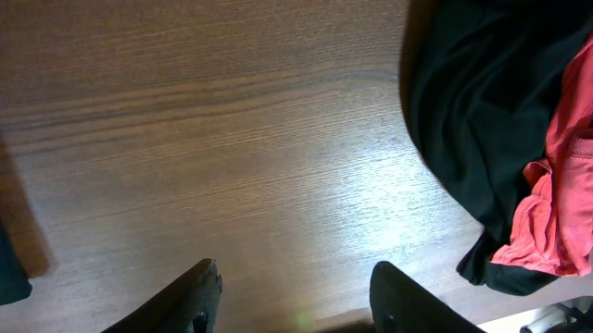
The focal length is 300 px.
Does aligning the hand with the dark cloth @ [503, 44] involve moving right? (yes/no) yes
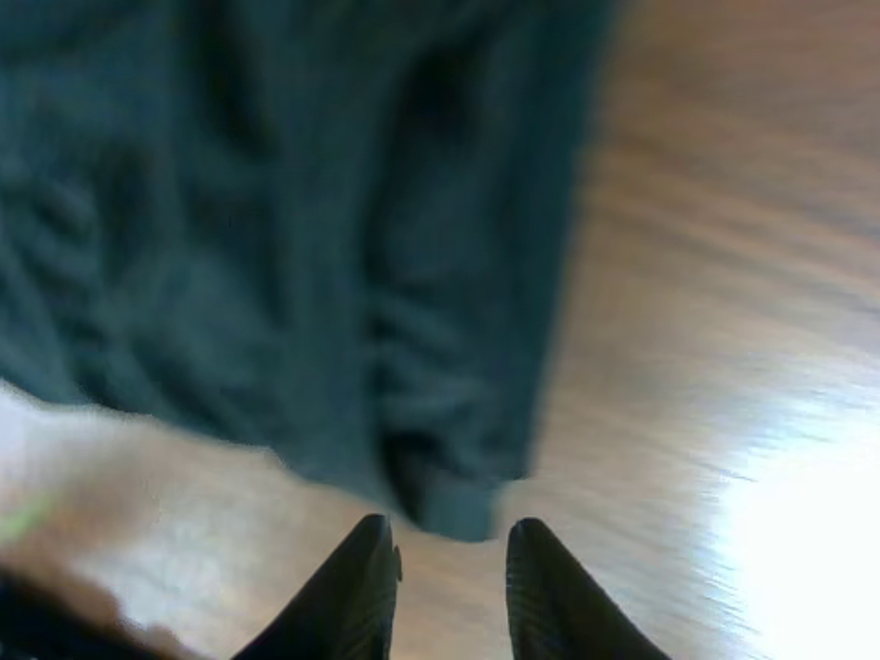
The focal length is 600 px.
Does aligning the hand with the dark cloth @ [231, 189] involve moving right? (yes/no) no
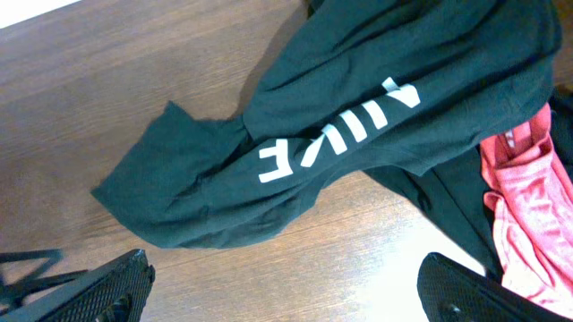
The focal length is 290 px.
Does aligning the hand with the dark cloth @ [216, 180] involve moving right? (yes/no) no
